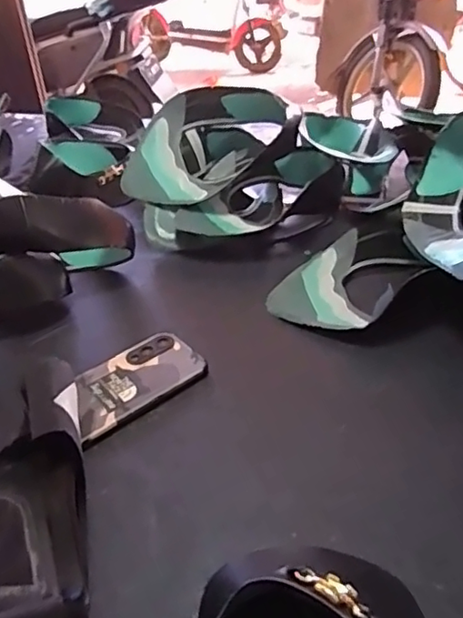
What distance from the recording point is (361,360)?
58.0 cm

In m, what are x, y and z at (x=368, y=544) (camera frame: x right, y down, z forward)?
(0.101, 0.172, 0.431)

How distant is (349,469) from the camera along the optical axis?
487 mm

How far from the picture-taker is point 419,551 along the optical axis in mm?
427

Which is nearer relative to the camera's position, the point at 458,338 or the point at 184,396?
the point at 184,396

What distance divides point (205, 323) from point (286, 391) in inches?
5.56

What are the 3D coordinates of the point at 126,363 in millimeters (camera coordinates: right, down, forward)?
(-104, 54, 587)

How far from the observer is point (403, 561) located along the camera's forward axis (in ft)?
1.383

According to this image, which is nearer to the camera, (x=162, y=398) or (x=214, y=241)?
(x=162, y=398)

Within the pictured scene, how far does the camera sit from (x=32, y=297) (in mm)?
642

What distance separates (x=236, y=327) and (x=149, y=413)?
0.492 feet

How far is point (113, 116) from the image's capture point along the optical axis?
45.11 inches

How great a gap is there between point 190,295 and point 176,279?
0.035 meters

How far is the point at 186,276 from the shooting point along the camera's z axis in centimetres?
71.9

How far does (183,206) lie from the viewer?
770 mm

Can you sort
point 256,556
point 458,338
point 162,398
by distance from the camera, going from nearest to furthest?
1. point 256,556
2. point 162,398
3. point 458,338

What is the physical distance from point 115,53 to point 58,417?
2473mm

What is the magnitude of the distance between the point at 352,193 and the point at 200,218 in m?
0.254

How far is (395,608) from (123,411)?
10.78 inches

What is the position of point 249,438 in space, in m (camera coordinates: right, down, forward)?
(0.016, 0.113, 0.515)

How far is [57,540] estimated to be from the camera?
44.3 cm

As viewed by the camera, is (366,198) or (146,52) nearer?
(366,198)

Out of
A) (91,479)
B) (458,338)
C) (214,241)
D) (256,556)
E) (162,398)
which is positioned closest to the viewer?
(256,556)
